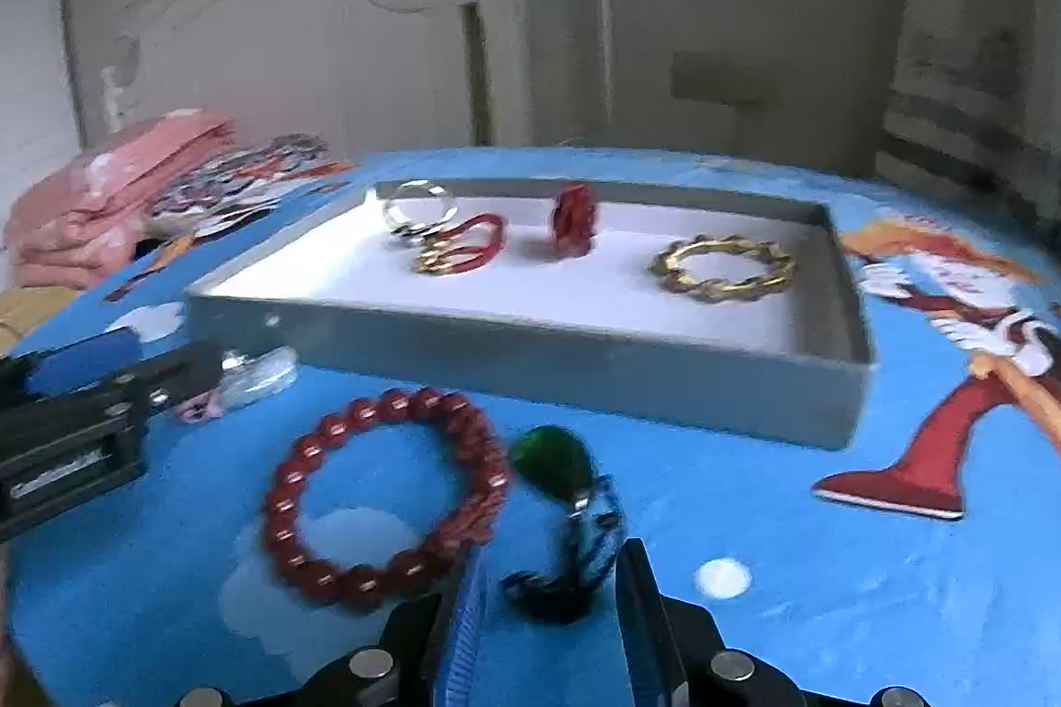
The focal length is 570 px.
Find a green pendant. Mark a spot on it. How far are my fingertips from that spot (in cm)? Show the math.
Where the fingertips would meet: pixel (552, 580), depth ≈ 12.9 cm
Green pendant: pixel (551, 458), depth ≈ 16.6 cm
Forward = object depth − fingertip depth = 16.6 − 12.9 = 3.7 cm
Right of the fingertips ≈ 0.0 cm
Down from the fingertips ≈ -2.7 cm
Straight-line distance = √(forward² + right² + down²) = √(3.7² + 0.0² + (-2.7)²) = 4.6 cm
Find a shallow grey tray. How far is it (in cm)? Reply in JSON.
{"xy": [587, 330], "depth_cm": 16.9}
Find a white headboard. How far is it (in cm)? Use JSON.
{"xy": [293, 29], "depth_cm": 94.9}
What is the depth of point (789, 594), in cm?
12.8
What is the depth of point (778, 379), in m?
0.155
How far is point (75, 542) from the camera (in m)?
0.150
